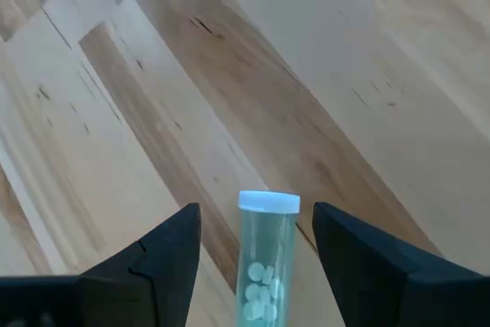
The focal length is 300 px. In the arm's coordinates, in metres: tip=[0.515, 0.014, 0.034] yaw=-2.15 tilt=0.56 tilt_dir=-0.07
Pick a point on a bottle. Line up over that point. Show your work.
Bottle: at (268, 257)
Where the gripper would land: (270, 212)
Offset right in the picture ≈ -0.004 m
Offset up in the picture ≈ -0.022 m
Picture right, in the arm's axes = (cos(yaw), sin(yaw)) = (cos(-2.15), sin(-2.15)) = (-0.547, -0.837)
Picture up, in the arm's axes = (-sin(yaw), cos(yaw)) = (0.837, -0.547)
Move = offset right × picture right + offset up × picture up = -0.004 × (-0.547, -0.837) + (-0.022) × (0.837, -0.547) = (-0.016, 0.015) m
New position = tip + move = (0.515, 0.014) + (-0.016, 0.015) = (0.499, 0.029) m
Length of the move = √((-0.016)² + 0.015²) = 0.022 m
Lined up before the move (within 0.02 m)? 0.022 ≥ 0.02, so no
